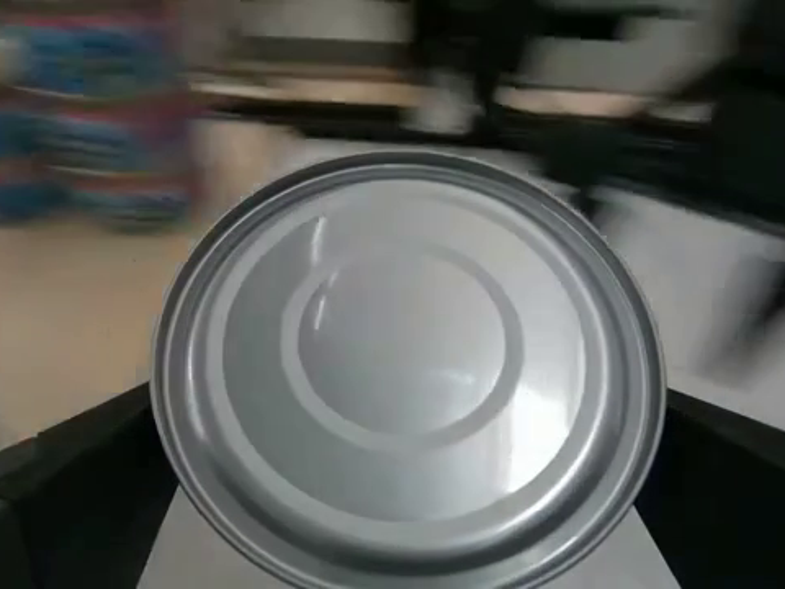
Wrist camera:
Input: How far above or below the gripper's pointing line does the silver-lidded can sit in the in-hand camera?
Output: Offset is 0.6 in up.
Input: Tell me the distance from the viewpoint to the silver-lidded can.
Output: It's 3.5 in away.
